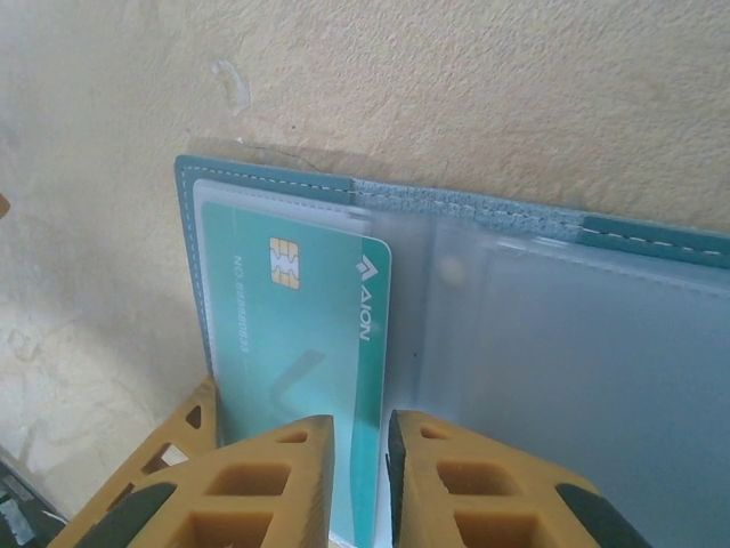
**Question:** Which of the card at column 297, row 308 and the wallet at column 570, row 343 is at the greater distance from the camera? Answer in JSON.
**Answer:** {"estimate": "card"}

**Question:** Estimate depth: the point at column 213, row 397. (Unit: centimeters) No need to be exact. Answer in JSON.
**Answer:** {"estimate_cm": 13}

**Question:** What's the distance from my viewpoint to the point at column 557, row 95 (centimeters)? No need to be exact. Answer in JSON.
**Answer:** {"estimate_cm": 7}

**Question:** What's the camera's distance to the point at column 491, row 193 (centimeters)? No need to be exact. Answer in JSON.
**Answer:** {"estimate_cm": 8}

